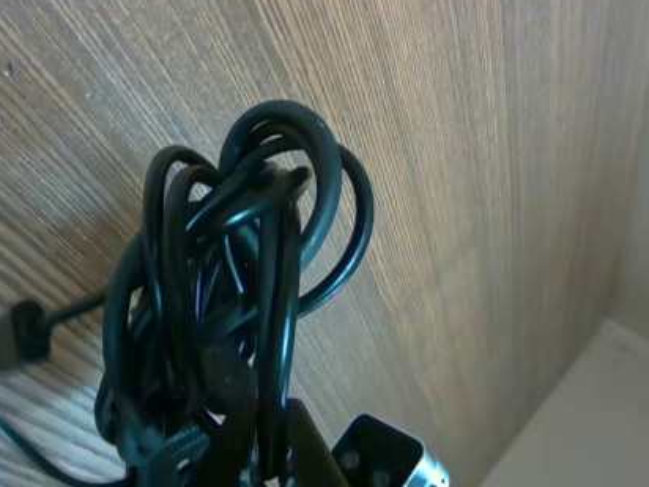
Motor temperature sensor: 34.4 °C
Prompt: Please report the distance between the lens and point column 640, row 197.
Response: 68.9 centimetres

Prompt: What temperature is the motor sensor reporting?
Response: 34.4 °C

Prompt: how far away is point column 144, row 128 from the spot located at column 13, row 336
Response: 9.5 centimetres

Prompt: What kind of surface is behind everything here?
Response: It is a brownish-grey surface with a streaky wood-grain pattern.

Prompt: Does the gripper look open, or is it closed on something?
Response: It looks closed around a bundle of black cable, though the jaws are hard to make out.

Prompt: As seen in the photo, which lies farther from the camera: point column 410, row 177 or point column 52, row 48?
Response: point column 410, row 177

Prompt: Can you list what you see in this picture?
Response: I can see a coiled black cable, a dark blocky piece at the left edge, a black piece with a shiny end at the bottom, and a wood-grain surface.

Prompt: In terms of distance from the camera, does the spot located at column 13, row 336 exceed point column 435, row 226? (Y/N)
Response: N

